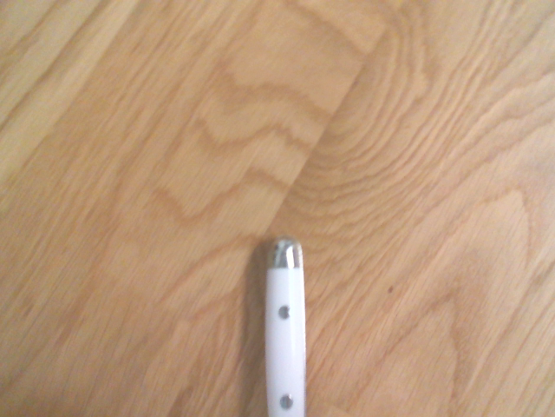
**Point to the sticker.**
I can't tell, because I don't see any sticker.

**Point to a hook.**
The camera can't see the hook from here.

